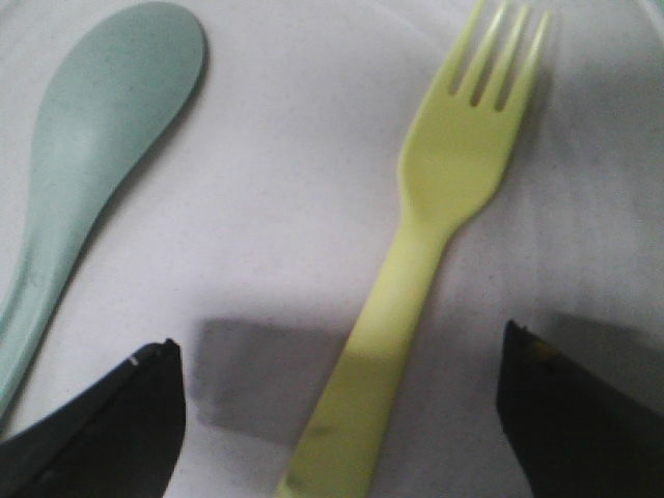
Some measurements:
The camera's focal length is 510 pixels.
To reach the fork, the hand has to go right.
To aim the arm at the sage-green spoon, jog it 5 centimetres left and 6 centimetres up.
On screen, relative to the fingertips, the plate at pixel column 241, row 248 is higher.
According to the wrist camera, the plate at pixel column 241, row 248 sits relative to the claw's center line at 2 centimetres up.
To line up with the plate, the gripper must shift left.
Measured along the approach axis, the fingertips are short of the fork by 3 centimetres.
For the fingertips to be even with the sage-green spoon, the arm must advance 3 centimetres.
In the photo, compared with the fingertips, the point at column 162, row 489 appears lower.
